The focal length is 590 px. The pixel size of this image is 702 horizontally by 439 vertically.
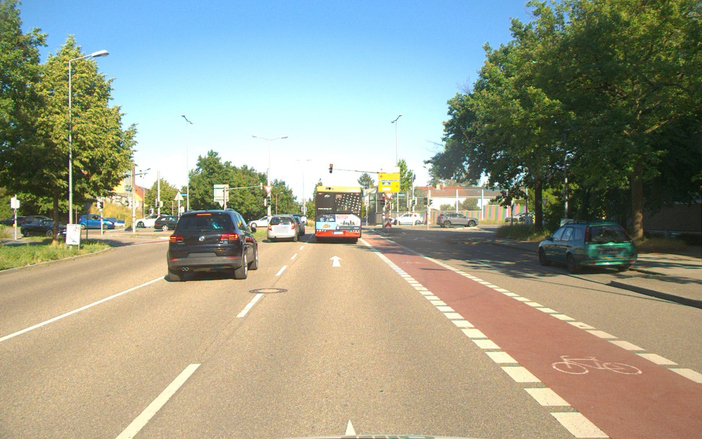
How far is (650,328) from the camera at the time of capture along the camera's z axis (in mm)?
8545

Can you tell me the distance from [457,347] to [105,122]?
2604cm

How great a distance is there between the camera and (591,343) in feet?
24.4

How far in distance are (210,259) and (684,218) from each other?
3069cm

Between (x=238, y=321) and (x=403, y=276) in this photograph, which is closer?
(x=238, y=321)

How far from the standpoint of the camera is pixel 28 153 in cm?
2583

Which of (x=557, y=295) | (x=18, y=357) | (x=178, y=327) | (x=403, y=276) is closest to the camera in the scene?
(x=18, y=357)

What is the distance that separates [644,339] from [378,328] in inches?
138

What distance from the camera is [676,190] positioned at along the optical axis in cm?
2782

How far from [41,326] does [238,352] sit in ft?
12.3

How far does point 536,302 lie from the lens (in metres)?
11.0

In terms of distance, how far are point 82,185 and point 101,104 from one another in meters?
3.92

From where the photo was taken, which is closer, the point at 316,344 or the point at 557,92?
the point at 316,344

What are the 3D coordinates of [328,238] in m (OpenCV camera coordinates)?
(-1.58, 1.20, 33.47)

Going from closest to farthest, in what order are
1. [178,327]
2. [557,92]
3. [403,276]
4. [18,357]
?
[18,357], [178,327], [403,276], [557,92]

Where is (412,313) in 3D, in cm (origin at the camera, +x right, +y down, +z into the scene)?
(90, 151, 958)

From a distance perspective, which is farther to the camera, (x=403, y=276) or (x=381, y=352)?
(x=403, y=276)

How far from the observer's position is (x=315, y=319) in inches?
350

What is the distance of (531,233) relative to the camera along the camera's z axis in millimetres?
33917

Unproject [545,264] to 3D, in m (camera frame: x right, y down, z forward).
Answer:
(6.28, 1.55, 19.61)

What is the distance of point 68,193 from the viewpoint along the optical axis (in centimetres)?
2956

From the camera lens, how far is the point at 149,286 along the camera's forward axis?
13.6m

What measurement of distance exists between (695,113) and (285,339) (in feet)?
74.6
